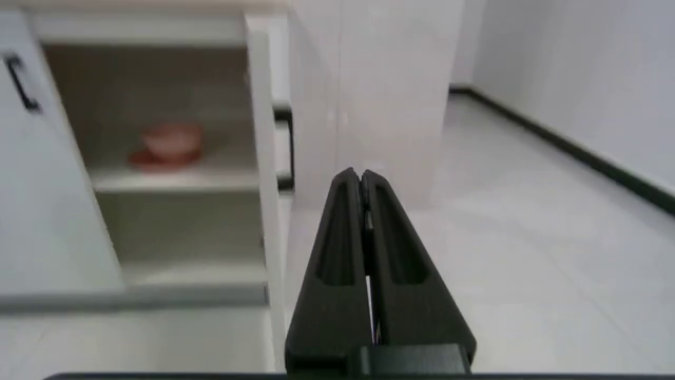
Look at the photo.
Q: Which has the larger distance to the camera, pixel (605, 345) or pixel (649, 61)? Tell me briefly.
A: Pixel (649, 61), I'd say.
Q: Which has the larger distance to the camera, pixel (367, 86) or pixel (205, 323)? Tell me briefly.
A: Pixel (367, 86), I'd say.
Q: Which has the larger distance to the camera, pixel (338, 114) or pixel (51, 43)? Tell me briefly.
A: Pixel (338, 114), I'd say.
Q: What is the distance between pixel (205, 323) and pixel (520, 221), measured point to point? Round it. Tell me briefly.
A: About 1.1 m.
